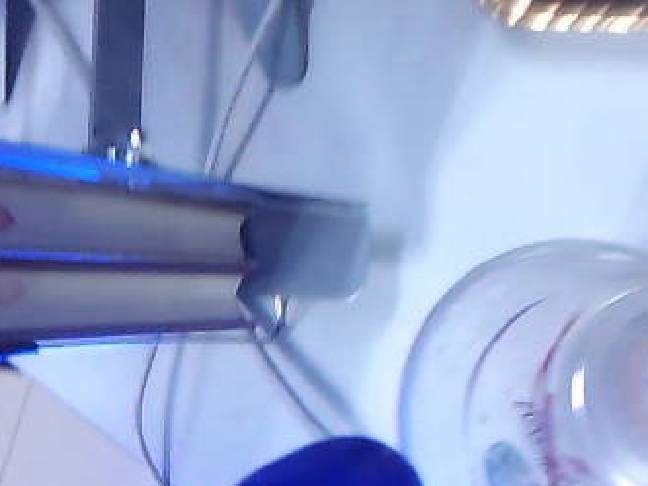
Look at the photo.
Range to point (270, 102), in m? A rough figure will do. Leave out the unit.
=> 0.34
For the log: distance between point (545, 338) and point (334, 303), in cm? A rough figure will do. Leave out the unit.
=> 9
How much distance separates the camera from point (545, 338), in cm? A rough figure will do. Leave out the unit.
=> 25
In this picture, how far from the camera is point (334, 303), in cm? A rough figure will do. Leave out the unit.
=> 32
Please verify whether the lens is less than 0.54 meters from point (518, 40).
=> yes
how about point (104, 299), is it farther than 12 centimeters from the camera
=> yes
